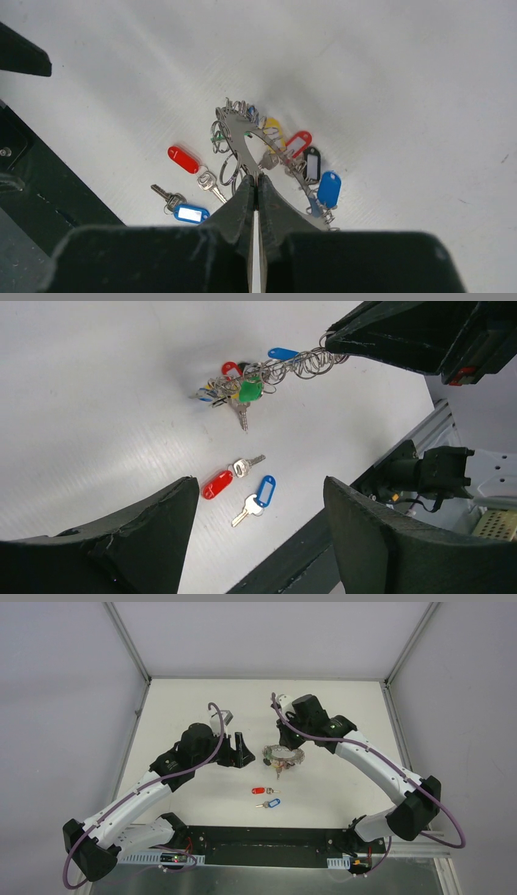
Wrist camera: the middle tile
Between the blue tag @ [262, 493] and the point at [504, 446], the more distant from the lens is the point at [504, 446].
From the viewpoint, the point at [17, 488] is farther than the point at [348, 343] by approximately 61 mm.
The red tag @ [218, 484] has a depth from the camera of 331 mm.
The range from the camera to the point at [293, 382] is 397 mm.
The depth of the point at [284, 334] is 390 mm.
